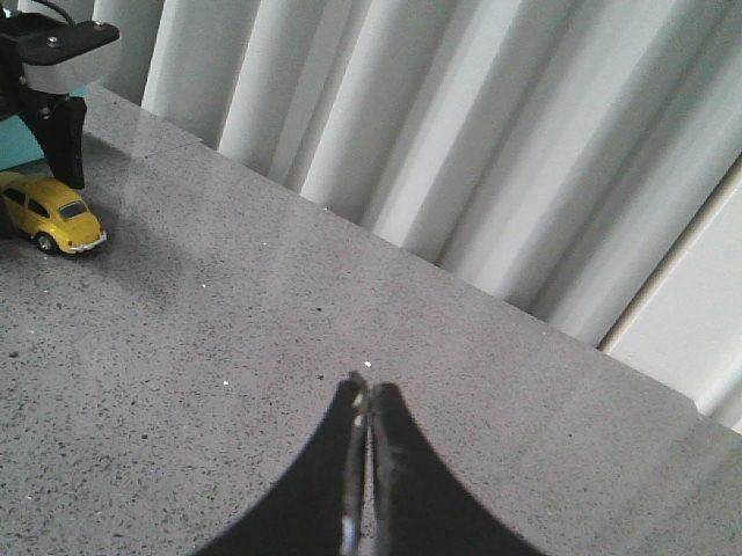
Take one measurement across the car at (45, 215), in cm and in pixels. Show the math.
Actual size ~ 4.7 cm
Opposite edges: (29, 235), (69, 187)
Size in pixels = sqrt((69 - 29)**2 + (235 - 187)**2) = 62 px
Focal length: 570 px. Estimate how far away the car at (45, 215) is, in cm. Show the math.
Depth = focal length * actual size / size in pixels = 570 * 4.7 / 62 = 43.2 cm
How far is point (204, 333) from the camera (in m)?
0.434
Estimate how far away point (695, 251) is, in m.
0.615
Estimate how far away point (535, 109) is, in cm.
63.5
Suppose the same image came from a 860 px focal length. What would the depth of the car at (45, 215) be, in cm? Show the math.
Depth = focal length * actual size / size in pixels = 860 * 4.7 / 62 = 65.2 cm
